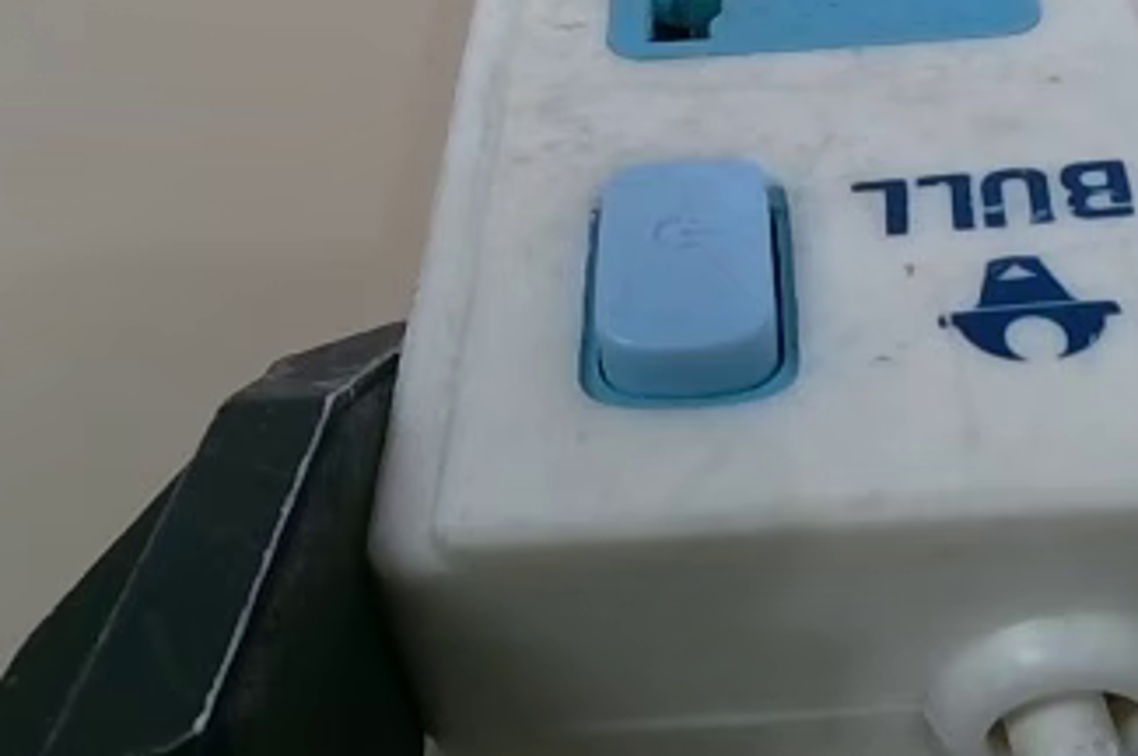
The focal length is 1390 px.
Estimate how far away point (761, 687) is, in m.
0.079
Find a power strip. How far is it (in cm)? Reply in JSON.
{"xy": [877, 397], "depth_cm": 7.7}
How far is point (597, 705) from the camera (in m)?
0.079
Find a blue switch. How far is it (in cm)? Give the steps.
Location: (681, 320)
Opposite edges: (593, 280), (782, 280)
Size in the image = 782 − 593 = 189 px
Actual size ≈ 1.1 cm
Depth = focal length × actual size ÷ size in the image = 1390 × 1.1 ÷ 189 = 8.1 cm
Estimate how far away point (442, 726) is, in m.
0.079
